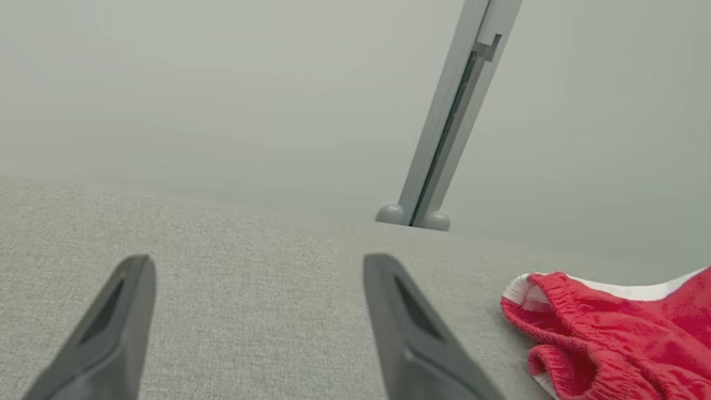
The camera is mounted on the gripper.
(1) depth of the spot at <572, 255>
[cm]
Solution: 51.4
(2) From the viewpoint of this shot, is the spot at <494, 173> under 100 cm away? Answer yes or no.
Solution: yes
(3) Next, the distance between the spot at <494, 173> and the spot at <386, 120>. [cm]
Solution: 18.8
